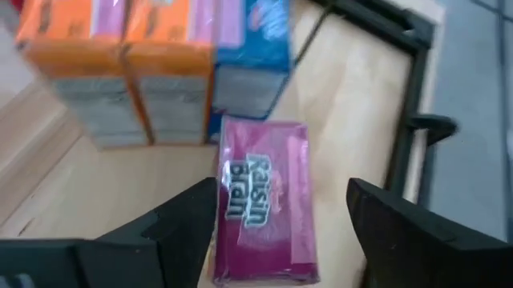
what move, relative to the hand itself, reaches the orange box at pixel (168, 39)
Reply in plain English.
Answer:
The fingertips will meet the orange box at pixel (168, 39) after a gripper-frame move of 54 mm to the left, 60 mm up and 41 mm forward.
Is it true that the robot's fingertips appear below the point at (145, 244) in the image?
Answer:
No.
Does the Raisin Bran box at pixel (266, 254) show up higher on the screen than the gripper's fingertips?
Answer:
No.
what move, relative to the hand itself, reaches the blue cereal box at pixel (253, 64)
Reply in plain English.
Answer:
The fingertips will meet the blue cereal box at pixel (253, 64) after a gripper-frame move of 13 mm to the left, 48 mm up and 47 mm forward.
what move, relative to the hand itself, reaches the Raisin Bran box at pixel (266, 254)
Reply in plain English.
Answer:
The fingertips will meet the Raisin Bran box at pixel (266, 254) after a gripper-frame move of 7 mm to the left, 20 mm down and 16 mm back.
